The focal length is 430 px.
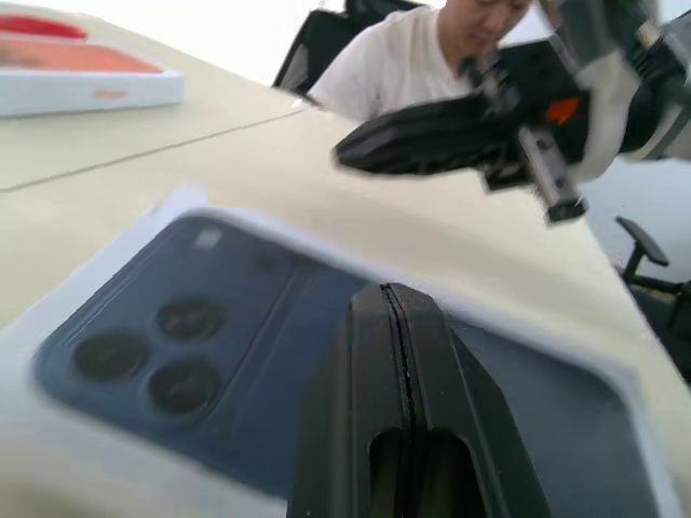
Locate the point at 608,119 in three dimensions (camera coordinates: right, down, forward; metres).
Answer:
(0.114, -0.061, 0.184)

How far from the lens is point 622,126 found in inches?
7.35

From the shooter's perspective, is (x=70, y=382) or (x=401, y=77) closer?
(x=70, y=382)

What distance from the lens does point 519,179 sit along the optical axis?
0.686 feet

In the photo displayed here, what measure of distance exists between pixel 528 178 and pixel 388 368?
0.173 meters

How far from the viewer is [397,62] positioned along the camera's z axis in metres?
0.864

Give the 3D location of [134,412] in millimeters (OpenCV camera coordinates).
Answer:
(-61, 44, 121)

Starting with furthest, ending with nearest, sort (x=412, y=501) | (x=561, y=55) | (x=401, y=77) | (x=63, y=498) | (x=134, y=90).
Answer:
1. (x=401, y=77)
2. (x=134, y=90)
3. (x=561, y=55)
4. (x=63, y=498)
5. (x=412, y=501)

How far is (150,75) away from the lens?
397mm

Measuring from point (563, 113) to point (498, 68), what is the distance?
0.113 feet

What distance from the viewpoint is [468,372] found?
6.7cm

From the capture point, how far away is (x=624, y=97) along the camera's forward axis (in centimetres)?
17.7

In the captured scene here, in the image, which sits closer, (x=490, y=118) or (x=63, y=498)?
(x=63, y=498)

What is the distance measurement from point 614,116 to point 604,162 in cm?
2.5

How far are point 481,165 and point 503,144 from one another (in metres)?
0.015

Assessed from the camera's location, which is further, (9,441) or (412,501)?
(9,441)

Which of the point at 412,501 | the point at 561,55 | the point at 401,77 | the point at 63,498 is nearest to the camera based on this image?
the point at 412,501

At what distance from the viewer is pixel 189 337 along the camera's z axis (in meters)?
0.147

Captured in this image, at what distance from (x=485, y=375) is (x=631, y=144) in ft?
0.624

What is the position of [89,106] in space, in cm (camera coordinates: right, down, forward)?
(-21.0, -12.4, 34.2)

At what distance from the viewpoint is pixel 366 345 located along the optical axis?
69 millimetres

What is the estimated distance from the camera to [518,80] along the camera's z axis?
178mm

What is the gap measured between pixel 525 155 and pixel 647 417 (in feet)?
0.502
